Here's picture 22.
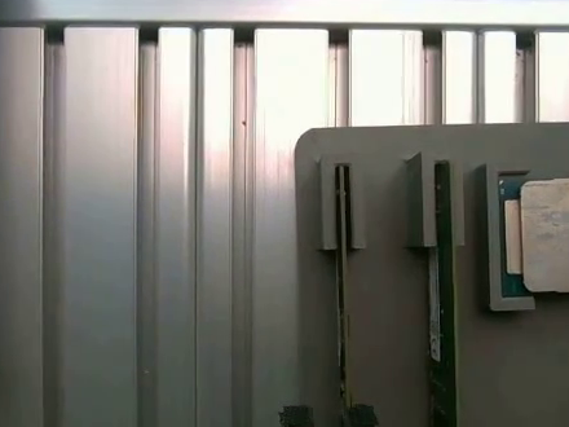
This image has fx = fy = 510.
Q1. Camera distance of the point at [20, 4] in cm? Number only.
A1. 22.2

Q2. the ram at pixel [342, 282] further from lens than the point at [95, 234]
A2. no

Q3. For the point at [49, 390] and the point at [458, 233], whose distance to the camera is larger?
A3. point at [49, 390]

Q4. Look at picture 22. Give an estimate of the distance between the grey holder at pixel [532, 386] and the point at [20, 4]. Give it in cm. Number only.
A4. 26.6

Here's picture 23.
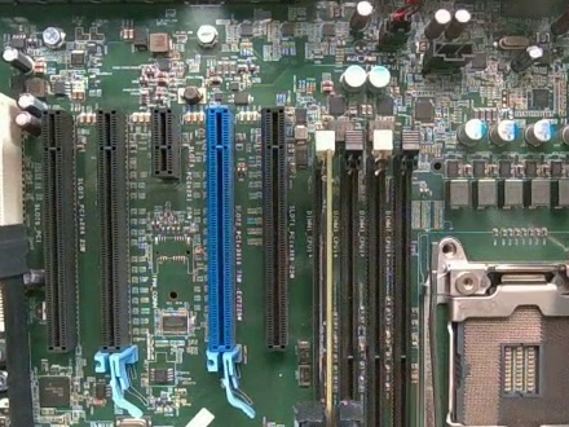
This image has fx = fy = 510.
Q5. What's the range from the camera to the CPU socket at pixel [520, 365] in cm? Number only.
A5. 19.3

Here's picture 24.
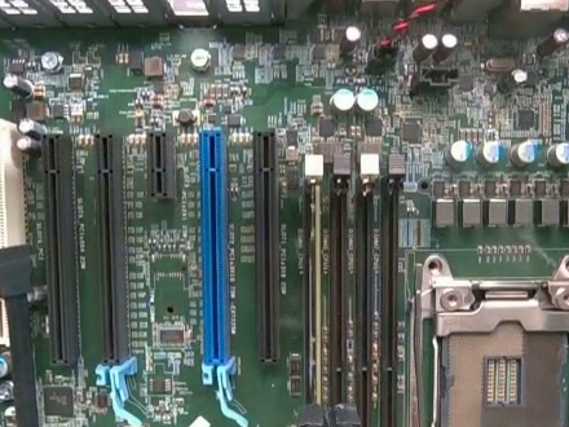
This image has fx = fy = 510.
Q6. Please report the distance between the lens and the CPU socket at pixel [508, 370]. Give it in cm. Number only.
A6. 20.0

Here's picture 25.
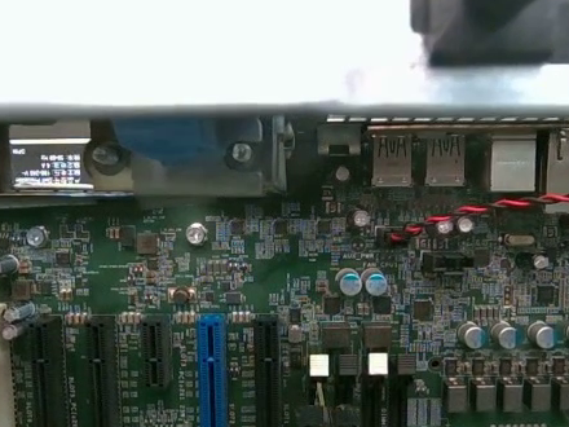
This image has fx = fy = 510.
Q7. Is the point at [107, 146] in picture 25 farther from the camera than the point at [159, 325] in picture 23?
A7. no

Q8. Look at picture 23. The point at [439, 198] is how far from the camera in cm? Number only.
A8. 19.7

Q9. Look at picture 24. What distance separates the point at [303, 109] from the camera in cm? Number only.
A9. 20.5

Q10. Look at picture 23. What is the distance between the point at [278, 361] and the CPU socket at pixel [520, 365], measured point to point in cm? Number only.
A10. 9.5

